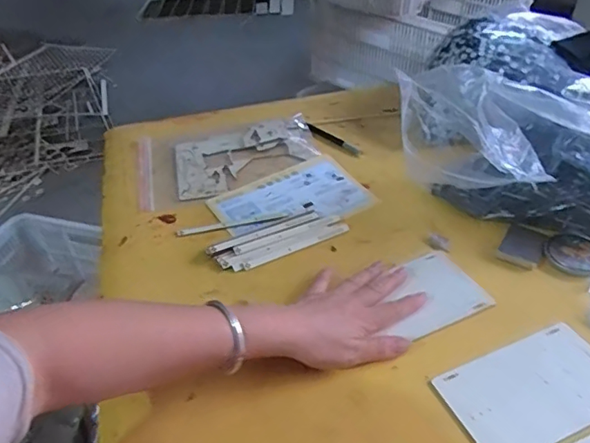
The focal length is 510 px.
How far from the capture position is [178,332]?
0.410 metres

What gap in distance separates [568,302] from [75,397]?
20.02 inches

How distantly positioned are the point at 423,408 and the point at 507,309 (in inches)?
6.52

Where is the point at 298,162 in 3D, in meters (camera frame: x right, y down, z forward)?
(0.005, -0.092, 0.818)

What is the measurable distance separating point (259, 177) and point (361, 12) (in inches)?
45.14

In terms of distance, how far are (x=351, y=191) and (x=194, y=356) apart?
1.296 feet

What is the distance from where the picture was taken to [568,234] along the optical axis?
0.637m

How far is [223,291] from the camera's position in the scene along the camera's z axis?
0.608m

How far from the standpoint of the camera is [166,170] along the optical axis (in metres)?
0.802

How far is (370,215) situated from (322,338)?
0.261 metres

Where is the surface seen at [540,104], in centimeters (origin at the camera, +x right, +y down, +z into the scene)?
(28.4, -13.4, 61.1)

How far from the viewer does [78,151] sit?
8.074 feet

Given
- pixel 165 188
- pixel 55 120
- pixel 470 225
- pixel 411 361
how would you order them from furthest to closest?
pixel 55 120 > pixel 165 188 > pixel 470 225 > pixel 411 361

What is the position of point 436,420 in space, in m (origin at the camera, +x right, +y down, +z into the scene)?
(0.130, 0.184, 0.463)

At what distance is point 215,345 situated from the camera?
1.416 ft

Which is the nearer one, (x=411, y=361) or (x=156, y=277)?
(x=411, y=361)

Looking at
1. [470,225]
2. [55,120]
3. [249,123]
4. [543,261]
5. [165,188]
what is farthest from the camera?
[55,120]

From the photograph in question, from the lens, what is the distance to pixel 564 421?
0.459 m

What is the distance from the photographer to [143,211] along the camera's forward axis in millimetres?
723

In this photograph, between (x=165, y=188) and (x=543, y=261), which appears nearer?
(x=543, y=261)

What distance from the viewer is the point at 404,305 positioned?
0.563 metres

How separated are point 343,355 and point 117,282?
30.8 centimetres
